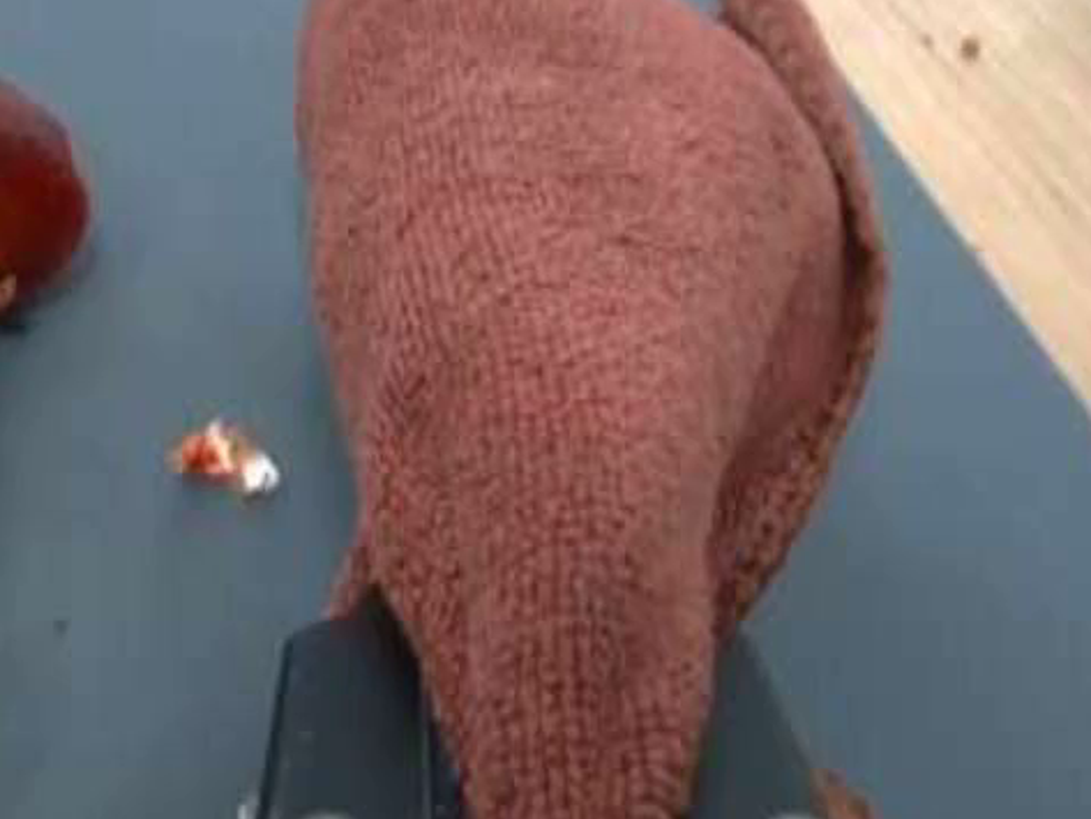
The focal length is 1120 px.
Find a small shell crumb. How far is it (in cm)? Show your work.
Pixel: (224, 462)
Edges: (181, 441), (281, 476)
Span in the image = √((281 - 181)² + (476 - 441)²) = 106 px
True span ≈ 1.6 cm
Distance from the camera = focal length × true span / span in the image = 1120 × 1.6 / 106 = 16.9 cm
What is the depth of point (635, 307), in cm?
11.7
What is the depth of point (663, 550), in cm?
10.5
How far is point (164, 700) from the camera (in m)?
0.150
